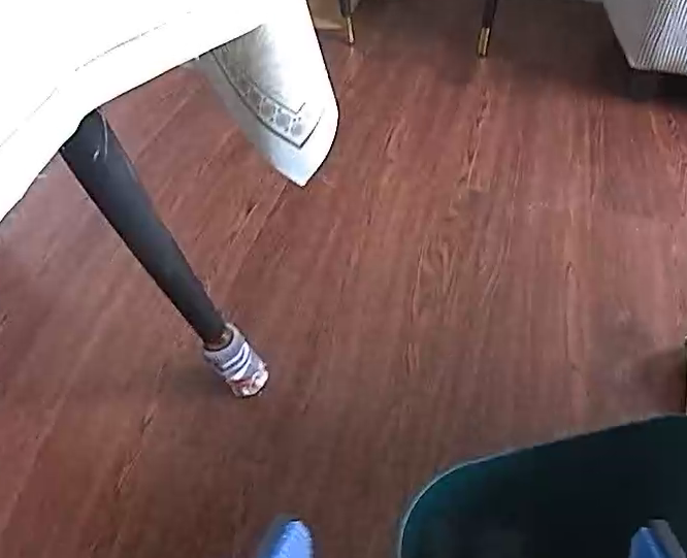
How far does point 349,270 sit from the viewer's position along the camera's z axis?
2.778 feet

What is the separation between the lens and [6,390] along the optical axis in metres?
0.762

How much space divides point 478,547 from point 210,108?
1.017 m

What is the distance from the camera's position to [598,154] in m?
1.005

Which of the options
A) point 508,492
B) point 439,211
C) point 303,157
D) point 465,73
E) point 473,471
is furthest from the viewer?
point 465,73

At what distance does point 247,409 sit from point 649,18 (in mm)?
927

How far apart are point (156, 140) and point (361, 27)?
582 mm

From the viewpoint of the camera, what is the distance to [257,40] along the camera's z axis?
0.420 metres

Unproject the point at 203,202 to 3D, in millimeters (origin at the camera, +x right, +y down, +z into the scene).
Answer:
(-223, -123, 986)

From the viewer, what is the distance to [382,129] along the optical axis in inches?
43.01

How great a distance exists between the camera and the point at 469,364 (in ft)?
2.366

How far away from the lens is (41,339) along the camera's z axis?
0.819 meters

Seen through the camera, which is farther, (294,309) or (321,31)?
(321,31)

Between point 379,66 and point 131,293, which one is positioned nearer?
point 131,293

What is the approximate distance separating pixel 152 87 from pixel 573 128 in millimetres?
880

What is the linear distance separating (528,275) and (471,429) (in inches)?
9.94

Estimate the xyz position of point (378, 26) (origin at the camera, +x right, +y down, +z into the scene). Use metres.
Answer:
(0.061, -0.602, 1.428)

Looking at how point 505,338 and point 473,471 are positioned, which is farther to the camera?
point 505,338

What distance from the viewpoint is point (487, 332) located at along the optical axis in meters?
0.750

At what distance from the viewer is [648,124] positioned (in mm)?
1070

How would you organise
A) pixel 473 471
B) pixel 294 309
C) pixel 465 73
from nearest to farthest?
pixel 473 471 < pixel 294 309 < pixel 465 73

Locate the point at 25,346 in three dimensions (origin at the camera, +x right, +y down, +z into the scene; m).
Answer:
(-0.453, 0.077, 0.813)

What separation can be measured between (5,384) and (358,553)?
0.532m
